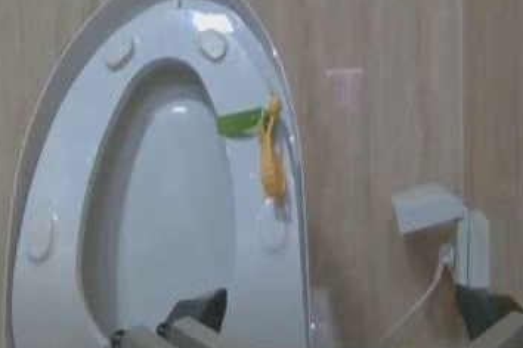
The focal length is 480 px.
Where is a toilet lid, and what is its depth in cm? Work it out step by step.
Pixel: (124, 174)
Edge pixels: (12, 200), (303, 187)
Apparent span = sqrt((303 - 12)^2 + (200 - 187)^2) = 291 px
Actual span ≈ 37.9 cm
Distance from the camera = focal length * actual span / apparent span = 480 * 37.9 / 291 = 62.5 cm
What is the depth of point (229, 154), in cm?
61.5
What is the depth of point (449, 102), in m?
0.951
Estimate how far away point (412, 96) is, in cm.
95.1
